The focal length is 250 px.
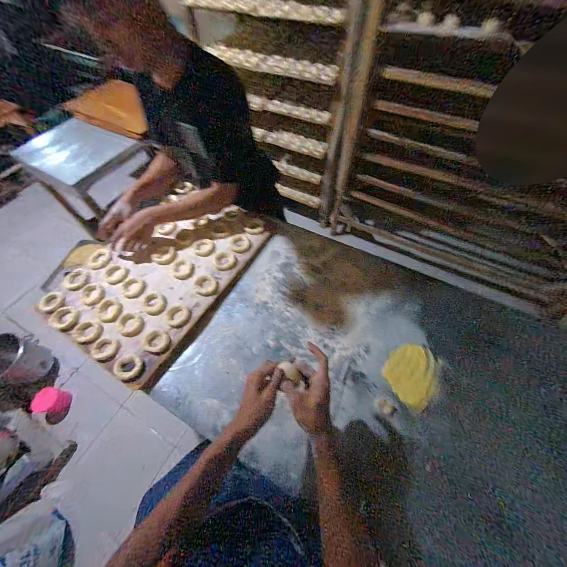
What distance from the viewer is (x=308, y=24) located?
1.246m

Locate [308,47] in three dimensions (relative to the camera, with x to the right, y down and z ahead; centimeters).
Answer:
(13.2, -124.8, 131.6)

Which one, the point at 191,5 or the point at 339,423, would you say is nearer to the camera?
the point at 339,423

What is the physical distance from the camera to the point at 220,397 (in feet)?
1.925

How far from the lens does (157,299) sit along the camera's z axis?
27.06 inches

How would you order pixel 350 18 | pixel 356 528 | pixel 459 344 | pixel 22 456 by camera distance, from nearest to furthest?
1. pixel 356 528
2. pixel 459 344
3. pixel 350 18
4. pixel 22 456

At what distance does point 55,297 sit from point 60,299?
11mm

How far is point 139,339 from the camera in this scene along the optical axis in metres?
0.633

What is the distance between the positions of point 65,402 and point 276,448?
170.6 centimetres

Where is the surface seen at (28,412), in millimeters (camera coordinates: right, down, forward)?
(-1450, 734, 1419)

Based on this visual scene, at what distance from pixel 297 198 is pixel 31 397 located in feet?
6.811

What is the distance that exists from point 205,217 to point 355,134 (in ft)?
3.439

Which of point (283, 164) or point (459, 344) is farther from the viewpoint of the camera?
point (283, 164)

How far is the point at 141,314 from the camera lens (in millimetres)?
669

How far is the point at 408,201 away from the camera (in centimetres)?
145.3

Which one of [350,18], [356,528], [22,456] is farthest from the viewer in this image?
[22,456]

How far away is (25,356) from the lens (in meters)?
1.439

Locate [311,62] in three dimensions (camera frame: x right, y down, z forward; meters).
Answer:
(0.151, -1.193, 1.343)

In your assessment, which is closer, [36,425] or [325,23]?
[325,23]

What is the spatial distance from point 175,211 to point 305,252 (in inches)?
17.24

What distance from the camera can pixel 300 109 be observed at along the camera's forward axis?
1436 millimetres

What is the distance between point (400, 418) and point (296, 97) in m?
1.613

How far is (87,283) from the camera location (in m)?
0.725
